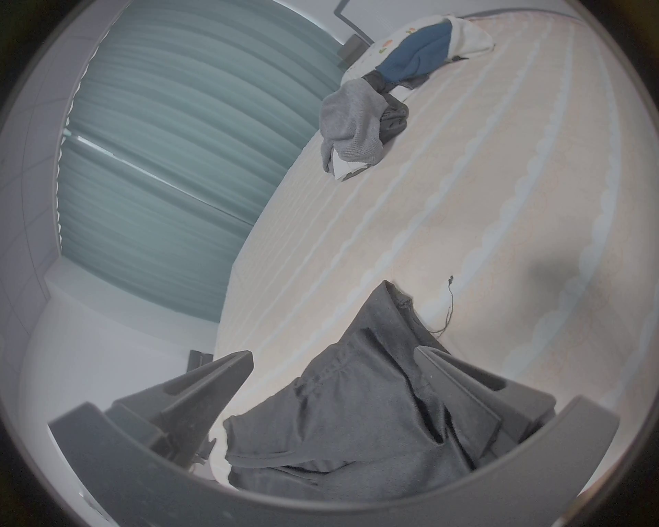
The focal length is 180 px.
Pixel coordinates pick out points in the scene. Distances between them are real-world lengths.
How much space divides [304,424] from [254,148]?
5.097ft

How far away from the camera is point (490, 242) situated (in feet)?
0.372

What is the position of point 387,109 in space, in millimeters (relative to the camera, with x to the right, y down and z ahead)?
(110, -287, 258)

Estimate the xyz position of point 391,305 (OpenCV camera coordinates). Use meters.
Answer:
(0.055, 0.037, 0.149)

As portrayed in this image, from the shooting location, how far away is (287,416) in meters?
0.203

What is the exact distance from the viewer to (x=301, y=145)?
4.029ft

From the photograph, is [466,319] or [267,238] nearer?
[466,319]

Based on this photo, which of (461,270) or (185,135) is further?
(185,135)

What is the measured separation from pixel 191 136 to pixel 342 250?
61.60 inches

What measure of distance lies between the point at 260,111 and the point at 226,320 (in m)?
1.433

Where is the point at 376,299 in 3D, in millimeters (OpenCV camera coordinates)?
(46, 34, 166)

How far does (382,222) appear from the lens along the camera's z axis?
0.724 ft

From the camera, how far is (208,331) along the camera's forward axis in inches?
80.91

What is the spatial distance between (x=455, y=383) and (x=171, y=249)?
2.133 metres

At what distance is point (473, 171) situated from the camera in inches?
5.52

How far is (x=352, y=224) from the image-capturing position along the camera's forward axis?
10.67 inches

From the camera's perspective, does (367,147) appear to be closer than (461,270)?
No

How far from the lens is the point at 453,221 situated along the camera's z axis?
0.146 metres

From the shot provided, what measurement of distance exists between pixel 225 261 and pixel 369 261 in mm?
1835

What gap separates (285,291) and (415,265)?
0.912ft

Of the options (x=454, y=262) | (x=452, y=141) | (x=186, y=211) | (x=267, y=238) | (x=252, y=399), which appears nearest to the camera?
(x=454, y=262)

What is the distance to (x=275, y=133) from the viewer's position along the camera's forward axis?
1.127 m

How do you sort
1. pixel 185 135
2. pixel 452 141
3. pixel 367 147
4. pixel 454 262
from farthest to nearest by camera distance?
pixel 185 135, pixel 367 147, pixel 452 141, pixel 454 262
